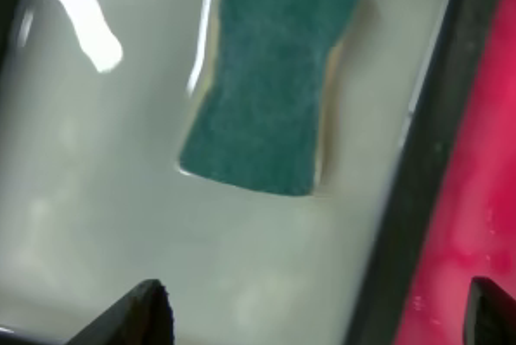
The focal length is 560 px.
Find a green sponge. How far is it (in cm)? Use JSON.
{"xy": [281, 4], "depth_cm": 21.0}
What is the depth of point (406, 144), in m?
0.242
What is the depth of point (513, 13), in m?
0.246
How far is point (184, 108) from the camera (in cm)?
23.8
